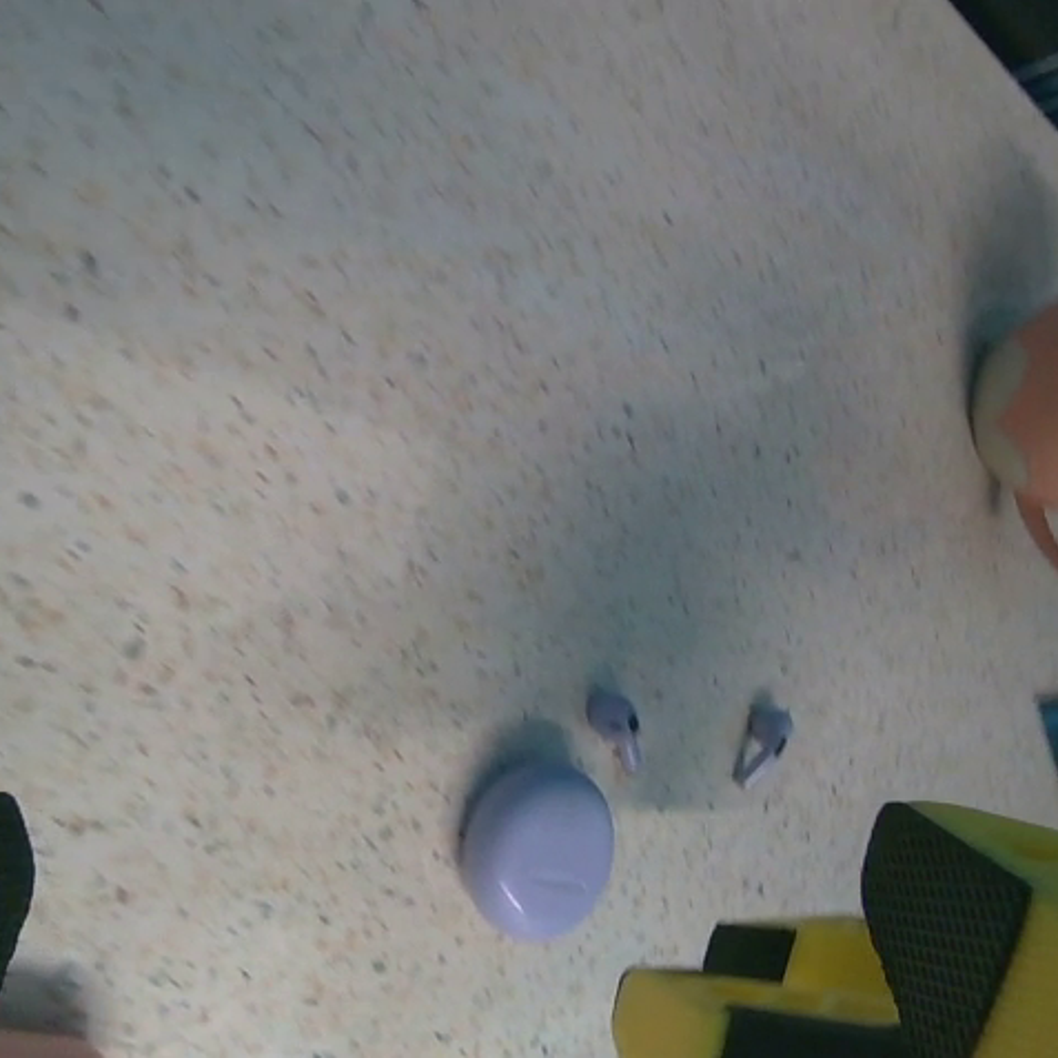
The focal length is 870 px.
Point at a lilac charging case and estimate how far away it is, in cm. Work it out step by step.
Position in the image: (537, 837)
Edge pixels: (536, 764), (536, 939)
Size in pixels = 939 - 764 = 175 px
Actual size ≈ 4.7 cm
Distance = focal length · actual size / size in pixels = 870 · 4.7 / 175 = 23.4 cm
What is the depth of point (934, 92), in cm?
40.5
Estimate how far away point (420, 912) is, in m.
0.236
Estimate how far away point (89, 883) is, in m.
0.186
